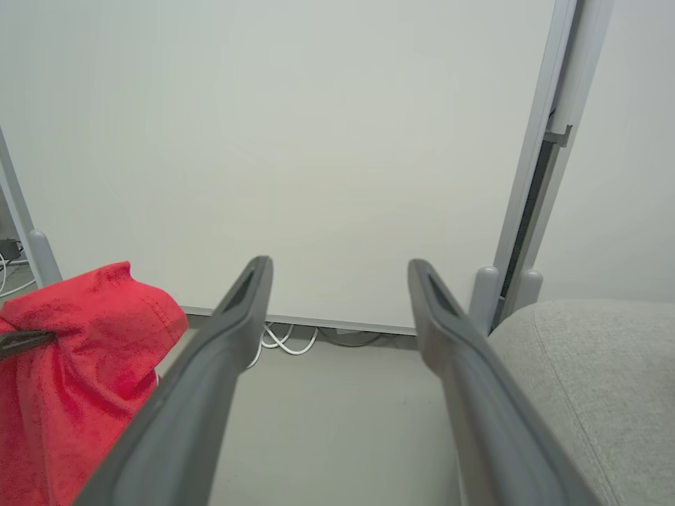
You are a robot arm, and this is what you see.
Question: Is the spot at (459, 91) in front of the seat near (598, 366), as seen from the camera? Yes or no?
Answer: no

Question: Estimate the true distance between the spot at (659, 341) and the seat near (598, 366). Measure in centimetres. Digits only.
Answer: 7.0

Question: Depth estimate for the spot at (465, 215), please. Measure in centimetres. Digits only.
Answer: 60.4

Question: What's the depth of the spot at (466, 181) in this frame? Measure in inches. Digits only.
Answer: 22.7

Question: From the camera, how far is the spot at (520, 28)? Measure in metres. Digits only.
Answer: 0.468

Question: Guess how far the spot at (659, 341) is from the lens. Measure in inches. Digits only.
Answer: 11.5

